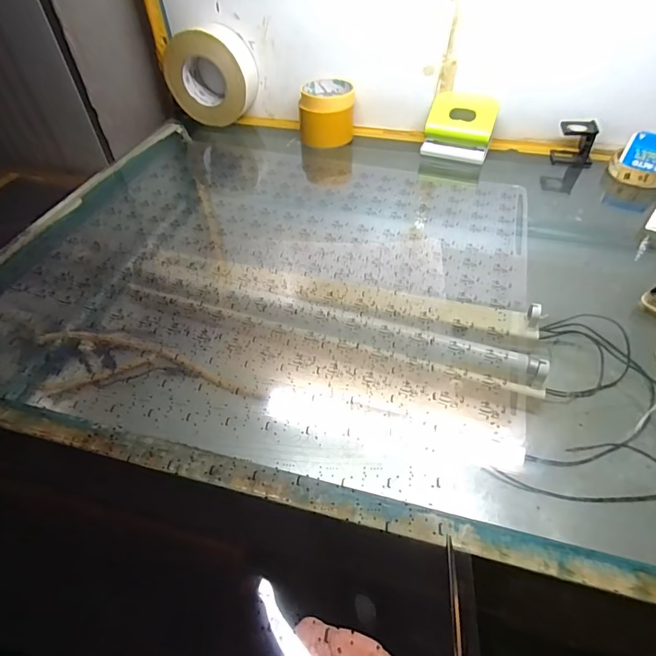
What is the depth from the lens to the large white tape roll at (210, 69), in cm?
69.8
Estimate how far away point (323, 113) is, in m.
0.637
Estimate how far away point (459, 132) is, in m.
0.605
